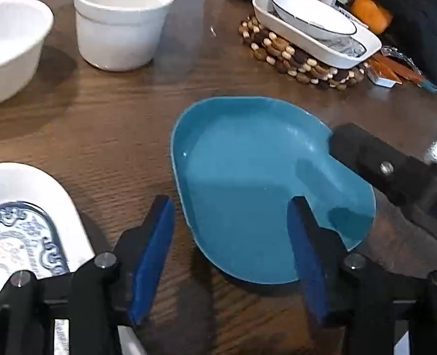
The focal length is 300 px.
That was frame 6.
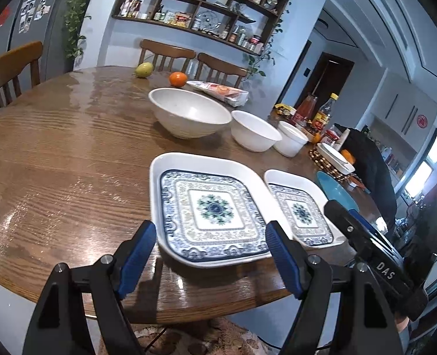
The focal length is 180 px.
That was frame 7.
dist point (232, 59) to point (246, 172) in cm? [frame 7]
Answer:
148.1
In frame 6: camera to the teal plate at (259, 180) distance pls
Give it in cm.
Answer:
19.0
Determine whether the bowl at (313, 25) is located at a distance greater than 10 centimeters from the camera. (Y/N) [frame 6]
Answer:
Y
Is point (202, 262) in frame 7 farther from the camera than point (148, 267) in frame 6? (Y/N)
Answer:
Y
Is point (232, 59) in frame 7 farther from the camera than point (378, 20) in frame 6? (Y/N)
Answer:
Y
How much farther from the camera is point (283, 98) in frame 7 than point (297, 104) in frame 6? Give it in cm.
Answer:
289.8
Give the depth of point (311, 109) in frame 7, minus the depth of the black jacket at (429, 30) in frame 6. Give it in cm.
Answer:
25.9
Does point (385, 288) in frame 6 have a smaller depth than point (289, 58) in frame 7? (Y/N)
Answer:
Y
